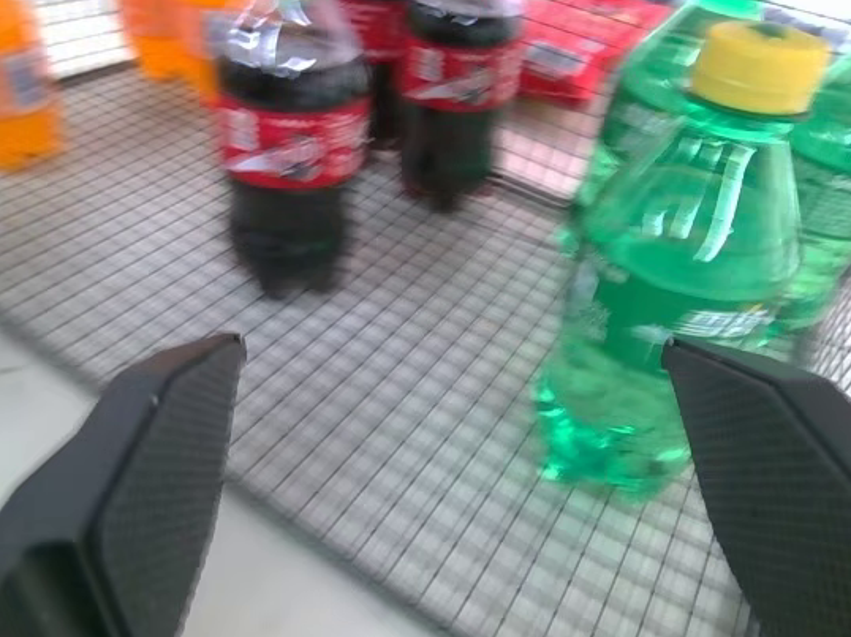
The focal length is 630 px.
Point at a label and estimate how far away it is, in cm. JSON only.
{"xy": [272, 149], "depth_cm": 24.7}
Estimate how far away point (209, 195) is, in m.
0.37
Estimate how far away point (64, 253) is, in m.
0.32
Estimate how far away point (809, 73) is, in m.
0.15
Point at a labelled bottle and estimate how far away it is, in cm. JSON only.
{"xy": [295, 81], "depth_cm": 23.6}
